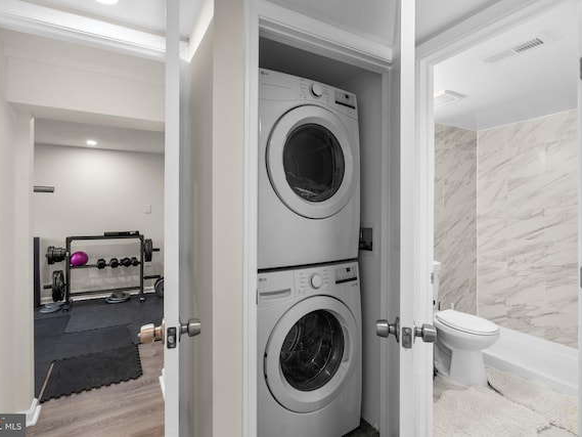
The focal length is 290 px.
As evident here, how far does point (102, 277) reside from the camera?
4.52 meters

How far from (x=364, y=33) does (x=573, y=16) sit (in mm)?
957

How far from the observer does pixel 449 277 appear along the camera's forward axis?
3032mm

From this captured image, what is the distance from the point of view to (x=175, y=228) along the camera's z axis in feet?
2.51

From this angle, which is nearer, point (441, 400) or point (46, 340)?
point (441, 400)

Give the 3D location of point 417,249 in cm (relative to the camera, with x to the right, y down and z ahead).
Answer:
(63, 15, 145)

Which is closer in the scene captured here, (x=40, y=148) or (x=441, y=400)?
(x=441, y=400)

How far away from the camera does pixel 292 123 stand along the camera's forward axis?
4.55 feet

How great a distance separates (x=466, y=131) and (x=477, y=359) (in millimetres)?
2350

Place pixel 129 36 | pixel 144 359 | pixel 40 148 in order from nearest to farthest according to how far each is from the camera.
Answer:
pixel 129 36 → pixel 144 359 → pixel 40 148

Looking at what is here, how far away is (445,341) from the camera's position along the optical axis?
7.66 feet

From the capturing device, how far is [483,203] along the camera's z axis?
3273 millimetres

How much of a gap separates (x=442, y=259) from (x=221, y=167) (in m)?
2.73

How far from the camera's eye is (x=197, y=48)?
4.22 ft

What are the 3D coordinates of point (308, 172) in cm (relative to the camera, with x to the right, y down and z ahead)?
(9, -25, 158)

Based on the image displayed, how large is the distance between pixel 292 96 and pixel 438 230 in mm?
2294

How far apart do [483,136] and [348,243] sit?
272 cm

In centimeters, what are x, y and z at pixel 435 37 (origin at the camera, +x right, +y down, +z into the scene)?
(70, -89, 142)

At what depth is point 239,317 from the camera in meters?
1.13

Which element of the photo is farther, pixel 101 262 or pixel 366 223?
pixel 101 262

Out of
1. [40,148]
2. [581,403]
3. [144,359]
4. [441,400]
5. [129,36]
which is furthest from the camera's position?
[40,148]

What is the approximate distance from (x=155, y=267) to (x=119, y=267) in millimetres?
558

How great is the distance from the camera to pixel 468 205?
3.24 meters
